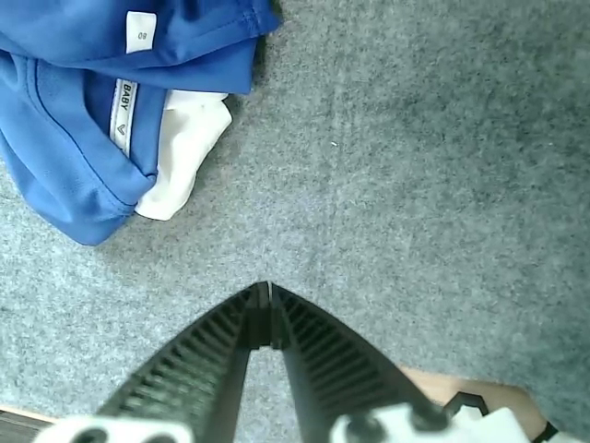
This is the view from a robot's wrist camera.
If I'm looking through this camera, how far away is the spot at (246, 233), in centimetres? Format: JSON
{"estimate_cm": 25.7}
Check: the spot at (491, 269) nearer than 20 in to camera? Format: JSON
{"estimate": true}
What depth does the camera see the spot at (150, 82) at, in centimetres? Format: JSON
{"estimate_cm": 21.1}
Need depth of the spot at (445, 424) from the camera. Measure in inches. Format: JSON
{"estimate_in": 3.0}
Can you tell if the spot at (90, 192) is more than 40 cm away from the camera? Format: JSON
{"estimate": false}
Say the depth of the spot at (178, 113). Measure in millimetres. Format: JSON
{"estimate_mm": 228}
